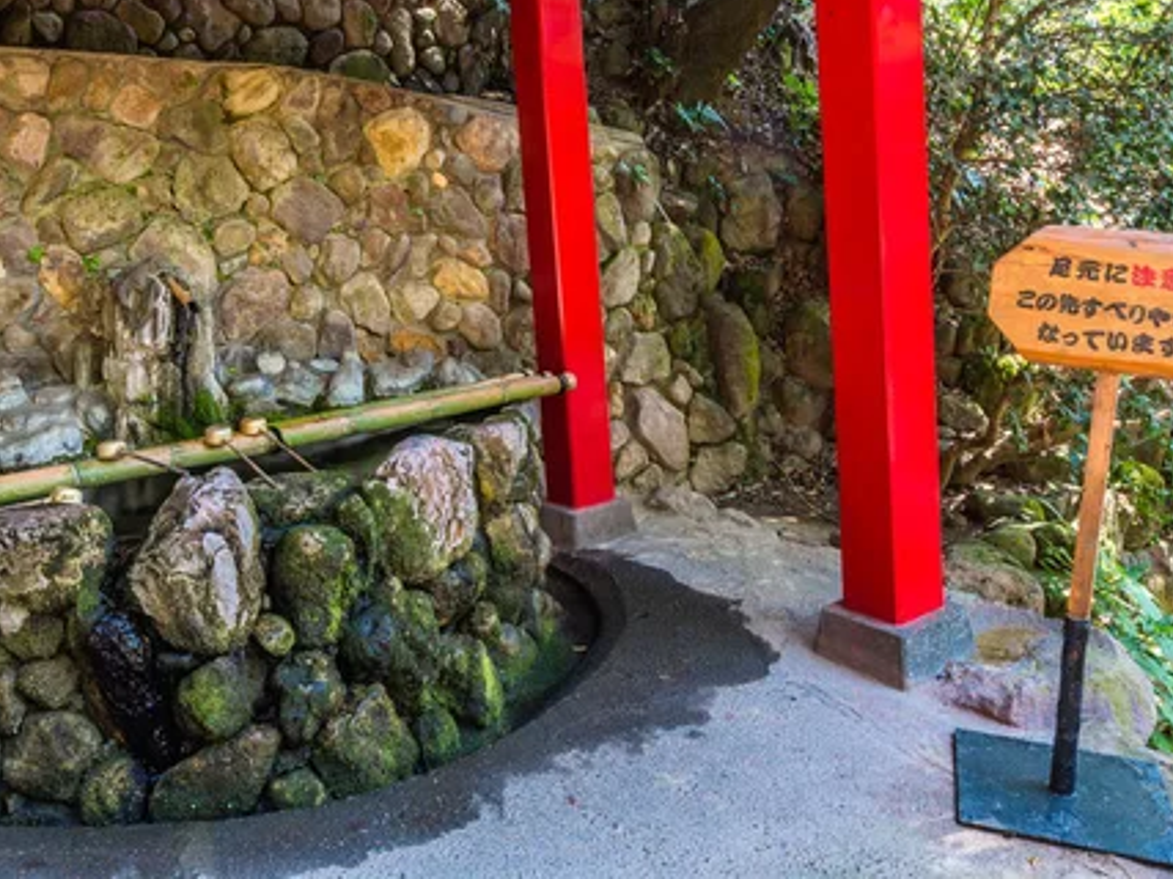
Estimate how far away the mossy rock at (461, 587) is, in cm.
360.7
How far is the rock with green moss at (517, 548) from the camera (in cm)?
386.5
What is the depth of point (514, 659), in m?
3.752
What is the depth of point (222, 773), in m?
2.971
